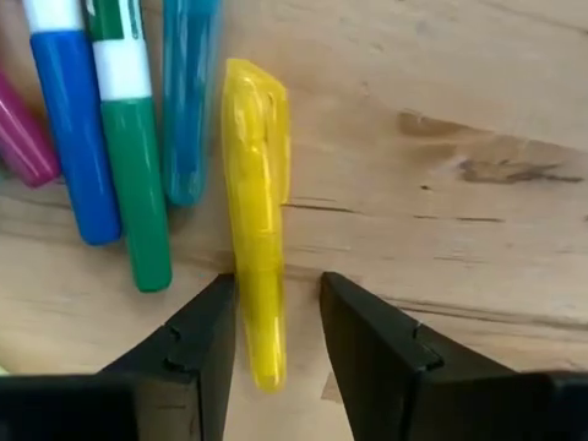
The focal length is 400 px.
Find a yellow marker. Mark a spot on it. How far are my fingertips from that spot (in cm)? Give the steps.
Where the fingertips would meet: at (283, 289), depth ~ 10.9 cm
Yellow marker: at (256, 233), depth ~ 9.5 cm
Ahead = object depth - fingertip depth = 9.5 - 10.9 = -1.4 cm
Right of the fingertips ~ -0.8 cm
Down from the fingertips ~ -1.6 cm
Straight-line distance = sqrt(ahead**2 + right**2 + down**2) = sqrt((-1.4)**2 + (-0.8)**2 + (-1.6)**2) = 2.3 cm
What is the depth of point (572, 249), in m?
0.107
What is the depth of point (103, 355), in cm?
11.8
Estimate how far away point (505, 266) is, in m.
0.109
